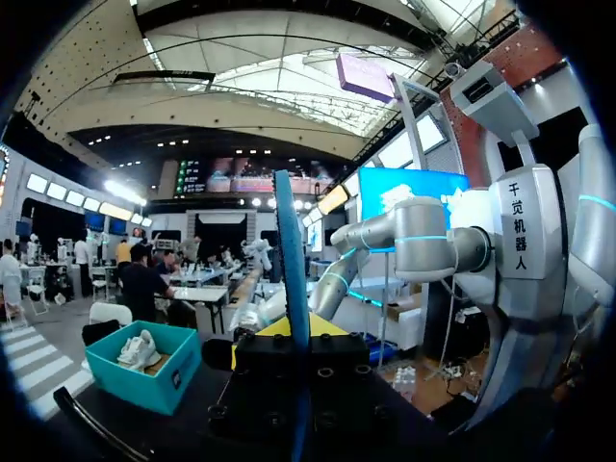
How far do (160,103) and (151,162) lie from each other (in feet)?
6.965

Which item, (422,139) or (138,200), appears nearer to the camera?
(422,139)

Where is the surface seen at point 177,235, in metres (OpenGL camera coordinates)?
(-3.837, 0.019, -5.241)

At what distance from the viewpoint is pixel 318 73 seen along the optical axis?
395.0cm

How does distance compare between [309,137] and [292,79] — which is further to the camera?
[309,137]

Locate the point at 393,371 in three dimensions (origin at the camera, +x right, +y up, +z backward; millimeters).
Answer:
(836, -1292, -1503)

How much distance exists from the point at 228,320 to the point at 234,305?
0.224m

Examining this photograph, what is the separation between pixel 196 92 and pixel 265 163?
10.627ft

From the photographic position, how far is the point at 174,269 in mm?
2877

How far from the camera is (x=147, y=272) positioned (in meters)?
1.455

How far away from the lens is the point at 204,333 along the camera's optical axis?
0.907 metres

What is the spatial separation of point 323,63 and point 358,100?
1.347 metres

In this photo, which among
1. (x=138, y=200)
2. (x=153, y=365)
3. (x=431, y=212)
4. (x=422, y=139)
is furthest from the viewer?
(x=138, y=200)

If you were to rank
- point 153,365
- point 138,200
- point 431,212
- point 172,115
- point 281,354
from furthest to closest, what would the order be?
point 138,200
point 172,115
point 153,365
point 431,212
point 281,354

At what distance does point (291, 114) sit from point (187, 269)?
5.049 metres

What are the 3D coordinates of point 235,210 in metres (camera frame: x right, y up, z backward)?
(-2.071, 0.755, -5.716)

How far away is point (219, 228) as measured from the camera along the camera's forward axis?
213.46 inches

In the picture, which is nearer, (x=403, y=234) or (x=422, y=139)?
(x=403, y=234)

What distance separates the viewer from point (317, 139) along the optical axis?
570.4 cm

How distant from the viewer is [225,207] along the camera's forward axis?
18.812 ft

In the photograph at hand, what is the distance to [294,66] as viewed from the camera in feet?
12.509

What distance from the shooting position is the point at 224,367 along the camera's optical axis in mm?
292

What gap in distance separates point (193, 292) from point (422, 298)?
8.075ft
